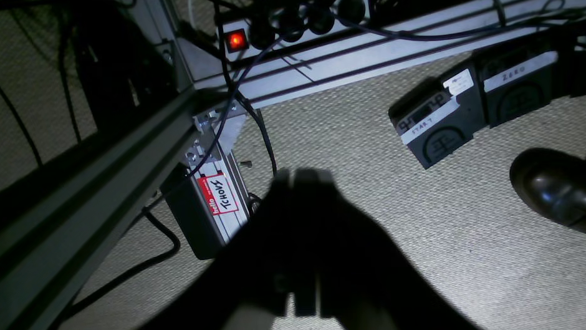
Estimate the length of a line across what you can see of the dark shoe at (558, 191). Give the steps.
Real span ≈ 11.0 cm
Endpoints: (549, 218), (572, 156)
Span in pixels = √((572 - 549)² + (218 - 156)²) = 66 px
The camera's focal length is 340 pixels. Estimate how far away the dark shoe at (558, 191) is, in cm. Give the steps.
Distance = focal length · real span / span in pixels = 340 · 11.0 / 66 = 56.7 cm
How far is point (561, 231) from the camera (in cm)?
68.1
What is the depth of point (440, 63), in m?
0.500
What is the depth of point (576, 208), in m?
0.569
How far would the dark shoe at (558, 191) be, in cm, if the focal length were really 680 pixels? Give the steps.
Distance = focal length · real span / span in pixels = 680 · 11.0 / 66 = 113.3 cm
